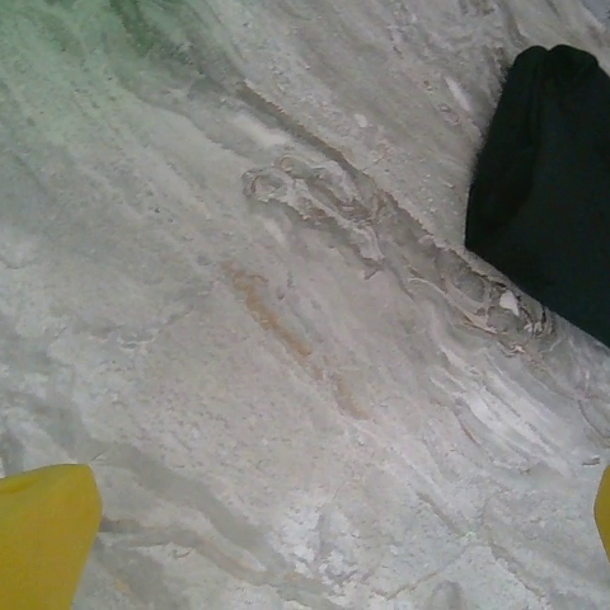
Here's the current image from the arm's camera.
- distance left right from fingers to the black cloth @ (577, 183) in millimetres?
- Right by 189 millimetres
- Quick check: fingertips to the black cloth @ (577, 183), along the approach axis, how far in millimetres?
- About 341 millimetres
